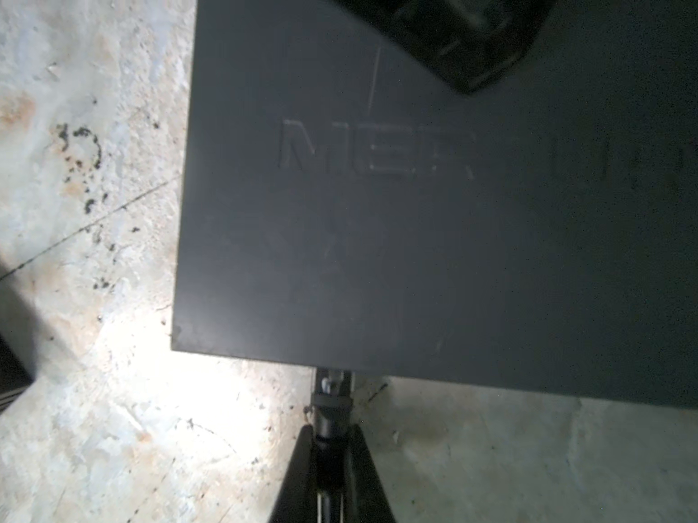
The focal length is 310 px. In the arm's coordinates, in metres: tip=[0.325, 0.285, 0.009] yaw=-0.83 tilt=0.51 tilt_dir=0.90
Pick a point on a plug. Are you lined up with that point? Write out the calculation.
Plug: pixel (331, 406)
Where the gripper would land: (326, 440)
Error right in the picture ≈ 0.003 m
Error up in the picture ≈ 0.015 m
Picture right, in the arm's axes = (cos(yaw), sin(yaw)) = (cos(-0.83), sin(-0.83)) = (0.675, -0.738)
Picture up, in the arm's axes = (-sin(yaw), cos(yaw)) = (0.738, 0.675)
Move = error right · picture right + error up · picture up = 0.003 · (0.675, -0.738) + 0.015 · (0.738, 0.675) = (0.013, 0.008) m
Goal = tip + move = (0.325, 0.285) + (0.013, 0.008) = (0.338, 0.293) m
Length of the move = √(0.013² + 0.008²) = 0.015 m
Lined up (within 0.02 m)? 0.015 < 0.02, so yes
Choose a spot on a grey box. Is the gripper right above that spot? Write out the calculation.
Grey box: pixel (447, 258)
Where the gripper would land: (326, 440)
Error right in the picture ≈ 0.033 m
Error up in the picture ≈ 0.051 m
Picture right, in the arm's axes = (cos(yaw), sin(yaw)) = (cos(-0.83), sin(-0.83)) = (0.675, -0.738)
Picture up, in the arm's axes = (-sin(yaw), cos(yaw)) = (0.738, 0.675)
Move = error right · picture right + error up · picture up = 0.033 · (0.675, -0.738) + 0.051 · (0.738, 0.675) = (0.060, 0.010) m
Goal = tip + move = (0.325, 0.285) + (0.060, 0.010) = (0.385, 0.295) m
Length of the move = √(0.060² + 0.010²) = 0.061 m
Lined up (within 0.02 m)? 0.061 ≥ 0.02, so no
